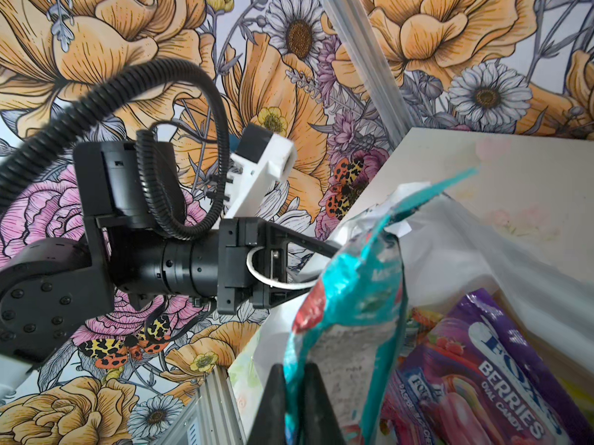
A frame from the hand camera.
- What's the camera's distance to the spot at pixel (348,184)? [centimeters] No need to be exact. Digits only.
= 63
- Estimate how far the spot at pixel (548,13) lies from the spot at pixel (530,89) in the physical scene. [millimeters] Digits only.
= 99
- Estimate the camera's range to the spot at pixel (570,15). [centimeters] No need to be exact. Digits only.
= 29
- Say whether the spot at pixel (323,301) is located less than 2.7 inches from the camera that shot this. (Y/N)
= N.
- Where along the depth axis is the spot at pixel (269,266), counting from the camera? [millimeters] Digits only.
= 195
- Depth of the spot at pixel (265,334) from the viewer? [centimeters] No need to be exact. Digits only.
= 21
